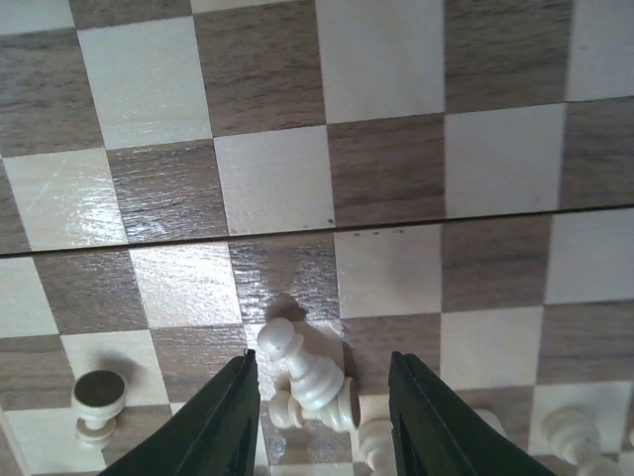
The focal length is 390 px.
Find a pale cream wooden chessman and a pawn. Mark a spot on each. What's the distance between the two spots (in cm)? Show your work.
Pale cream wooden chessman: pixel (571, 431), depth: about 12.1 cm
Pawn: pixel (315, 374), depth: about 11.2 cm
Gap in the image plane: about 8.4 cm
Depth gap = 12.1 - 11.2 = 0.9 cm
Total distance = sqrt(gap in the image plane^2 + depth gap^2) = sqrt(8.4^2 + 0.9^2) = 8.4 cm
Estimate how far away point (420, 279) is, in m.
0.114
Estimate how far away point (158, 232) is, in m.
0.113
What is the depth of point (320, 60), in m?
0.097
